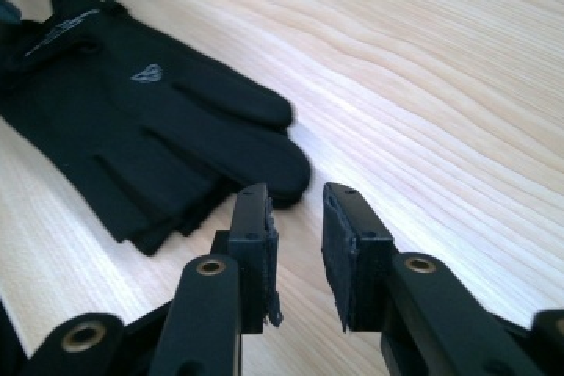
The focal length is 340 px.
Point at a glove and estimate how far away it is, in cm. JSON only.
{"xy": [155, 127], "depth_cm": 16.9}
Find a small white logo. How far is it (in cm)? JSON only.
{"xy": [149, 75], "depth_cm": 18.6}
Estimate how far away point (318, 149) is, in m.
0.181
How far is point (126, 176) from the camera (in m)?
0.165
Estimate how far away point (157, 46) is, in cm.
20.1
